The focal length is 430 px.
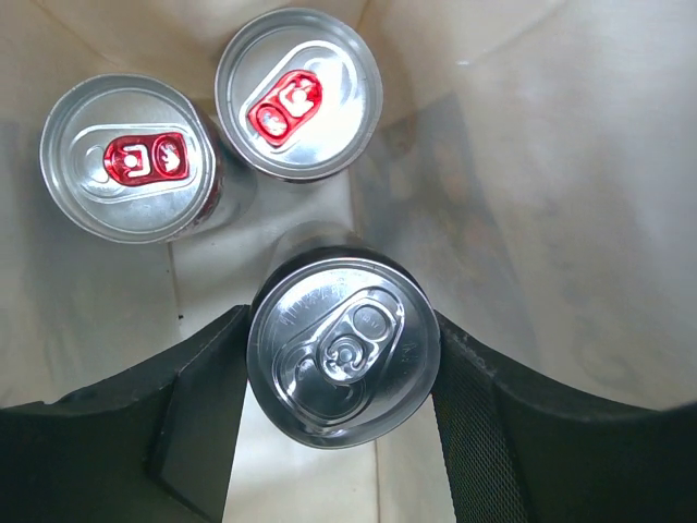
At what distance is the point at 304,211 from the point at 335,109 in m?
0.14

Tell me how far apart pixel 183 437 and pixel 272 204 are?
192 mm

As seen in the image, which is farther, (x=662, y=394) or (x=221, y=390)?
(x=221, y=390)

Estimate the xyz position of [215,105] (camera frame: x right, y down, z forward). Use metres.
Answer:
(-0.041, -0.052, 0.139)

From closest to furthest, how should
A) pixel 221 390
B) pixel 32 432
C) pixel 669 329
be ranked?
pixel 32 432
pixel 669 329
pixel 221 390

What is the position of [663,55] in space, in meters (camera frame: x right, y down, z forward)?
(0.045, -0.029, 0.059)

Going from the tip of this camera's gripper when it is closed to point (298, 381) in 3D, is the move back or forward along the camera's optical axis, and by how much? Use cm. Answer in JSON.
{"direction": "back", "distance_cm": 3.4}

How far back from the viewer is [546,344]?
0.398 feet

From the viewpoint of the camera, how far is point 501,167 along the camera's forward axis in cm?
11.0

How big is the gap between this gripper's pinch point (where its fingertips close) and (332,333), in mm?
35

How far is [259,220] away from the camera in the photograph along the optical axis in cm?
26.4

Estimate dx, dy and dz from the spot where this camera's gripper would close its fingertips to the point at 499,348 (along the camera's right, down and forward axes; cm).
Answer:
(5.8, 1.1, 0.2)

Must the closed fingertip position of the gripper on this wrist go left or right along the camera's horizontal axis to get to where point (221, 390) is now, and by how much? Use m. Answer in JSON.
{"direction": "left", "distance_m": 0.030}

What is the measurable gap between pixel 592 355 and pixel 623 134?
0.181 feet

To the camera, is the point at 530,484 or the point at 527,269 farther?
the point at 527,269

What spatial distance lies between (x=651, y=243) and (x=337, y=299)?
70 mm

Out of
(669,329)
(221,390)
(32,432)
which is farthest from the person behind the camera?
(221,390)

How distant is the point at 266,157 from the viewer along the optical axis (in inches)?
5.29

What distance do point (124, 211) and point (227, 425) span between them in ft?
0.24

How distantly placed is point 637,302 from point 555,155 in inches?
1.30

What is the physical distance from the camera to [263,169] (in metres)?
0.13

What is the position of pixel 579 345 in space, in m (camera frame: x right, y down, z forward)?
(0.060, 0.020, 0.105)

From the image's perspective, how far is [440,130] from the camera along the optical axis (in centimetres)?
13.8

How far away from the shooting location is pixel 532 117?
0.294 feet

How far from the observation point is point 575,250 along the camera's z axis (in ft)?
0.30

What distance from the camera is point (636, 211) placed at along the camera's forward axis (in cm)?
7.3

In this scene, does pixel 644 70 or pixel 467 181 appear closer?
pixel 644 70
